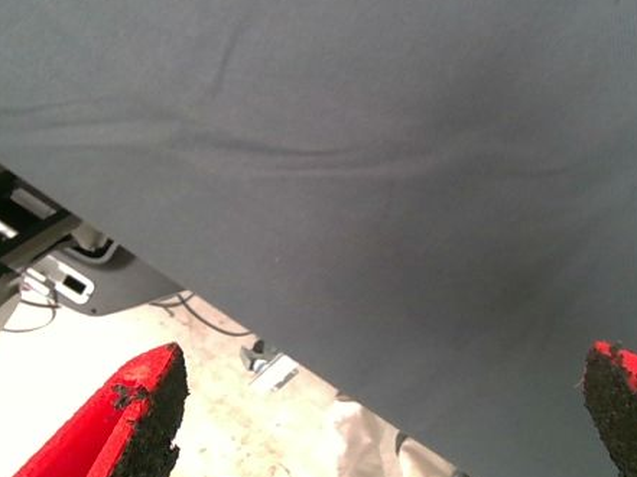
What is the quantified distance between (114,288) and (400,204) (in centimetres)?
86.9

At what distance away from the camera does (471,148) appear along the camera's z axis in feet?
0.646

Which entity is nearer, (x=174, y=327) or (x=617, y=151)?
(x=617, y=151)

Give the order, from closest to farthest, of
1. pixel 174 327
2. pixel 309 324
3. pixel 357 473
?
pixel 309 324 < pixel 357 473 < pixel 174 327

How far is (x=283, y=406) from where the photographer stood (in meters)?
1.553

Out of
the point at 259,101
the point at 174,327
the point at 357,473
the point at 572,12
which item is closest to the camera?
the point at 572,12

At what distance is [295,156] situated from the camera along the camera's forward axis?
0.208 m

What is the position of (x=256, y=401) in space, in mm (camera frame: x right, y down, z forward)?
(-171, 450, 1557)

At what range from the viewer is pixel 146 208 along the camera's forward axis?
0.228m

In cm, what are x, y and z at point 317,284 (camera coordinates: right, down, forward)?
(0.0, 1.9, 23.4)

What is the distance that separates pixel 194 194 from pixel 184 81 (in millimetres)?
44

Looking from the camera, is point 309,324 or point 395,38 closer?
point 395,38

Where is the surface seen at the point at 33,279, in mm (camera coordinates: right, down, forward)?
(-505, 73, 1003)

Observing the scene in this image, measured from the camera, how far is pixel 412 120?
0.196 meters

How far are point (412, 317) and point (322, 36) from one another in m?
0.118

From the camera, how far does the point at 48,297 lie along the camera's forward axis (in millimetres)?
1026

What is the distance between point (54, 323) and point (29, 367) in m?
0.207

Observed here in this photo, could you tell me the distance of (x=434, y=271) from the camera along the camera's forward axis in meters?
0.223

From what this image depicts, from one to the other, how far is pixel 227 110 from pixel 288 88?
24mm

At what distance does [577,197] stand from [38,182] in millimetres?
210

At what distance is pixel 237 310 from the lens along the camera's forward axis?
0.808 ft

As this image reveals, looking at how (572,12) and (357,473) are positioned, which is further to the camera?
(357,473)

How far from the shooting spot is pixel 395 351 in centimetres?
24.5
